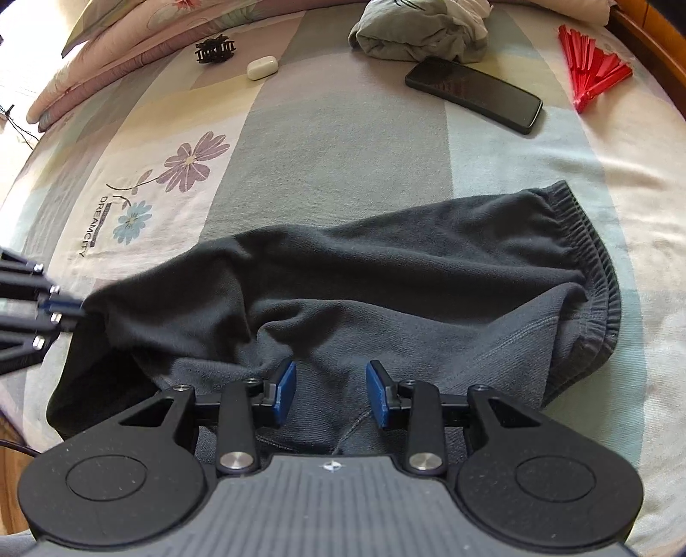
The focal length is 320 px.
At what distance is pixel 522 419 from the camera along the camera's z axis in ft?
0.228

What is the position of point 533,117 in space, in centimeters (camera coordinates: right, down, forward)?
(21.6, -19.2, 25.7)

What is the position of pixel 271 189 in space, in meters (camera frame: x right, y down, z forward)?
(-0.062, -0.103, 0.297)

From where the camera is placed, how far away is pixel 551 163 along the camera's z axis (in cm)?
23.9

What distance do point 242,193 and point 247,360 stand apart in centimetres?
18.5

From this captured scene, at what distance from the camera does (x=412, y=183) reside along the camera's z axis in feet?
0.862

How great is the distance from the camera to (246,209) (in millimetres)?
296

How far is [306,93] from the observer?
13.53 inches

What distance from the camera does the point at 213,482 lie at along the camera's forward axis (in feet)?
0.166

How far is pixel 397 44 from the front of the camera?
12.28 inches

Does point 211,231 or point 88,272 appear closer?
point 211,231

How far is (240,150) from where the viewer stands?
0.333 metres

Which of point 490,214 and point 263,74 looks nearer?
point 490,214

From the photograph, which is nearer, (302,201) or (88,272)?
(302,201)

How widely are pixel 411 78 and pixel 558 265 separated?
26.8 cm

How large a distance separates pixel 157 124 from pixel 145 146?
52mm

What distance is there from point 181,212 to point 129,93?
1.816 ft
